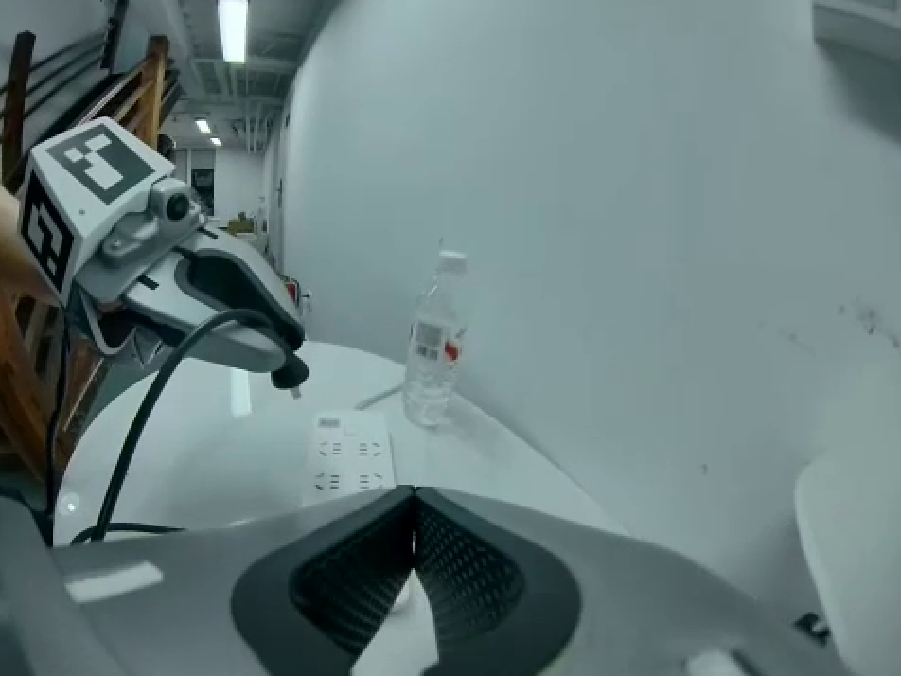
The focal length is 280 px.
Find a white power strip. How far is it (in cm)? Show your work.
Position in the image: (351, 451)
Endpoints: (309, 457), (392, 457)
Size in the image = 392 - 309 = 83 px
Actual size ≈ 9.0 cm
Depth = focal length · actual size / size in the image = 280 · 9.0 / 83 = 30.4 cm
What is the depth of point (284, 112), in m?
2.508
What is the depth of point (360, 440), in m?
0.316
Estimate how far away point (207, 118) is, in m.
2.971
